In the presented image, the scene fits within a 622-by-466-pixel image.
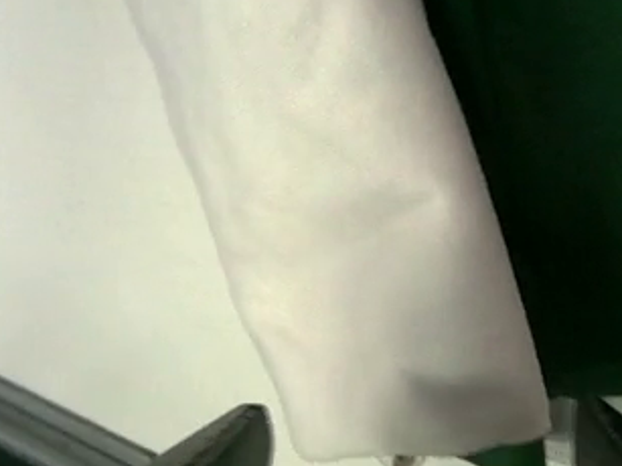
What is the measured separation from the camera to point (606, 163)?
16.6 cm

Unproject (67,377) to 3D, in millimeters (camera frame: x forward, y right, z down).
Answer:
(416, -119, 73)

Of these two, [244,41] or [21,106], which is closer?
[244,41]

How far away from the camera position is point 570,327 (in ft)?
0.601

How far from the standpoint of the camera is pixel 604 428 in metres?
0.118

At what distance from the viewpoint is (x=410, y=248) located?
167 mm

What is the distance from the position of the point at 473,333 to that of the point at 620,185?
0.148ft

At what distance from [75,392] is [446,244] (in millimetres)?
299

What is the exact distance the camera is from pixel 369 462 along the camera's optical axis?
0.877 ft

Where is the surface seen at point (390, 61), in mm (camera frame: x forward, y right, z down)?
(160, 16, -33)

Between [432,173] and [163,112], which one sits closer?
[432,173]

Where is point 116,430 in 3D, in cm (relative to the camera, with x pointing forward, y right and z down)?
(39.5, -9.2, 9.5)

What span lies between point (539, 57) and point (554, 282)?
0.051 m

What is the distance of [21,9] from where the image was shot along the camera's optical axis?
34.3 centimetres

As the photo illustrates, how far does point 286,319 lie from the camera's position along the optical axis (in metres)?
0.197

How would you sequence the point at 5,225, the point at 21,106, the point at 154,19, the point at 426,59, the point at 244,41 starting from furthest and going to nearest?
the point at 5,225 > the point at 21,106 > the point at 154,19 > the point at 244,41 > the point at 426,59

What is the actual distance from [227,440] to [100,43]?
219mm

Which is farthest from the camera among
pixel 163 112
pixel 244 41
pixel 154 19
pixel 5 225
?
pixel 5 225

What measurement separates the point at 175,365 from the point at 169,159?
9.1 cm

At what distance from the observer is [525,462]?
18.6 centimetres

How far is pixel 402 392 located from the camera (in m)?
0.178

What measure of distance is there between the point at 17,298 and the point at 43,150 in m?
0.100

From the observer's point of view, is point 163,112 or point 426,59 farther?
point 163,112
